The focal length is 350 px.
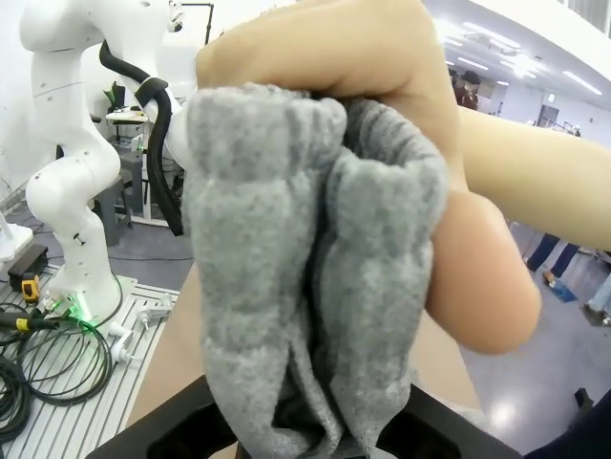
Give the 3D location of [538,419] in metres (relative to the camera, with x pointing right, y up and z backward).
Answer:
(1.308, -1.024, -1.421)

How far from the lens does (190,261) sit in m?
2.216

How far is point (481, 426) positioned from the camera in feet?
1.596

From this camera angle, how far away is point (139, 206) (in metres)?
2.499

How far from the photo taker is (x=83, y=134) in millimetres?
585

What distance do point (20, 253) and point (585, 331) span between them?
357.0cm

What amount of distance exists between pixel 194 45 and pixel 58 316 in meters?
2.103

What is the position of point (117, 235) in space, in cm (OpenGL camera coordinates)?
(-136.4, 0.7, -225.0)

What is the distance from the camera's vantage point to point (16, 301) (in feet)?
2.154

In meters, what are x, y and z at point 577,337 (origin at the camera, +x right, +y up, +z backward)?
(2.184, -0.807, -2.075)

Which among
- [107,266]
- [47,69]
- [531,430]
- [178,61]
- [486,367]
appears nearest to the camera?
[47,69]

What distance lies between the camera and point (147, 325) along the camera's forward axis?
73.9cm

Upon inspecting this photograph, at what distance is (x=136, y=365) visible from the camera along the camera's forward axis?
0.645 meters

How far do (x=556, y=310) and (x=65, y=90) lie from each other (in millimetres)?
3332

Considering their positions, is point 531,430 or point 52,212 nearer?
point 52,212

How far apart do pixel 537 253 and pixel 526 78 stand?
359.5 cm

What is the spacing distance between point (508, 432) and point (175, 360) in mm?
1710

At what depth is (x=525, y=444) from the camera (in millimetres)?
1287

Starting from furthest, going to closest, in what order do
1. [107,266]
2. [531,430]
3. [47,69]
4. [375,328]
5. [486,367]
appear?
[486,367], [531,430], [107,266], [47,69], [375,328]

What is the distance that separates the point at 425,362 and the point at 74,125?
0.844m

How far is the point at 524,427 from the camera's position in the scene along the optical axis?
4.521ft

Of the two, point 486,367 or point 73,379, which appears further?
point 486,367
